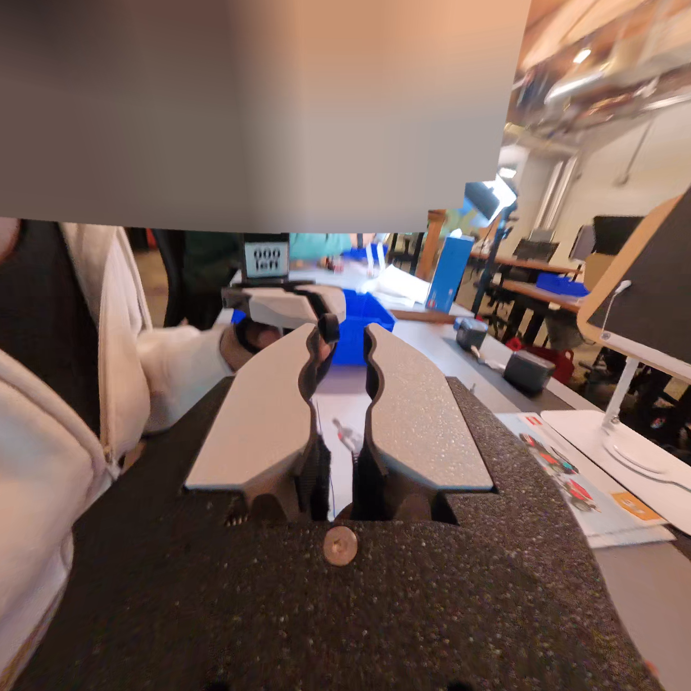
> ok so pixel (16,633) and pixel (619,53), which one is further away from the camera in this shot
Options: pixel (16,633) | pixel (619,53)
pixel (619,53)
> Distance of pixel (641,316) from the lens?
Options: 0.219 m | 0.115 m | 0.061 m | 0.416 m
0.416 m
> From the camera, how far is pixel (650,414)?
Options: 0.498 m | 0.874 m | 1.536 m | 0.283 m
1.536 m
